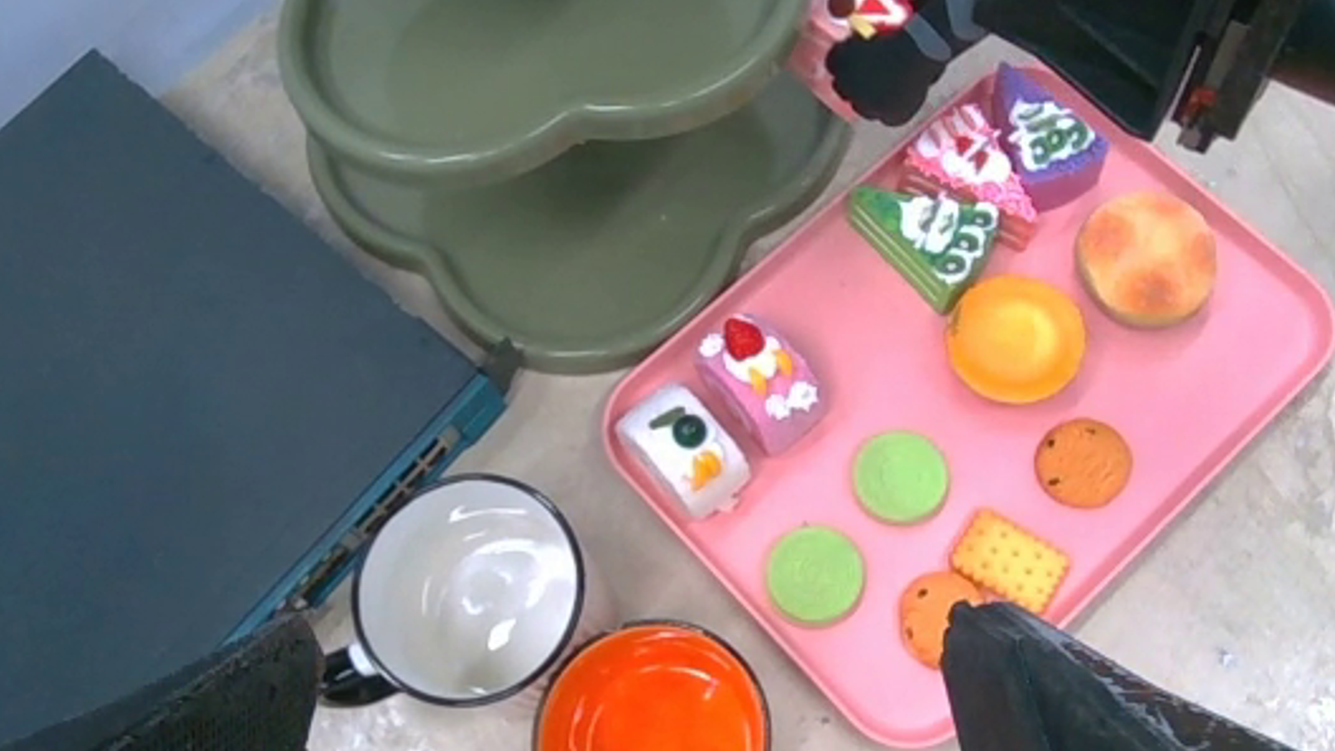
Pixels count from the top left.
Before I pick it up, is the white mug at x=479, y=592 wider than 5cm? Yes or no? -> yes
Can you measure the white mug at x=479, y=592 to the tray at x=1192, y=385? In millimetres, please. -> 342mm
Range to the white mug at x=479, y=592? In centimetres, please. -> 41.9cm
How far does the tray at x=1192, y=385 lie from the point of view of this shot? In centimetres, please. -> 51.3cm
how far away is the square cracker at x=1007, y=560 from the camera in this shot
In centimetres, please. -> 48.7cm
